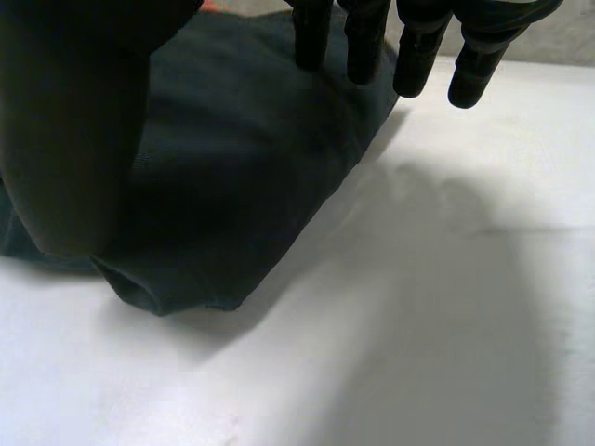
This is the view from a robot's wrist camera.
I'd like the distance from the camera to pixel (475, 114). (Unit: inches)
Estimated at 10.9 in.
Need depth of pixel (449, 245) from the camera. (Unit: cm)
13.9 cm.
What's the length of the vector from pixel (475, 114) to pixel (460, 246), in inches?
About 7.1 in apart.
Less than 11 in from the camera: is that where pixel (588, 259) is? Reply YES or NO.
YES
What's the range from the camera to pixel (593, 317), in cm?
It's about 10.9 cm away.
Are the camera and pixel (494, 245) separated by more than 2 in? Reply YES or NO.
YES
